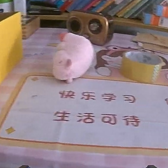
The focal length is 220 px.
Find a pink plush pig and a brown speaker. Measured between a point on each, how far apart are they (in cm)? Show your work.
Pink plush pig: at (72, 60), depth ≈ 38.9 cm
Brown speaker: at (90, 27), depth ≈ 57.8 cm
Offset across the image ≈ 15.2 cm
Depth offset = 57.8 - 38.9 = 18.9 cm
Total distance = √(offset across the image² + depth offset²) = √(15.2² + 18.9²) = 24.3 cm
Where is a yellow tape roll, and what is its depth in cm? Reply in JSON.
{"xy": [141, 65], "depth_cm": 42.1}
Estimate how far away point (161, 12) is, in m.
0.691
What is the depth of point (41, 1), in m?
0.743
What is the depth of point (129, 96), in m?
0.394
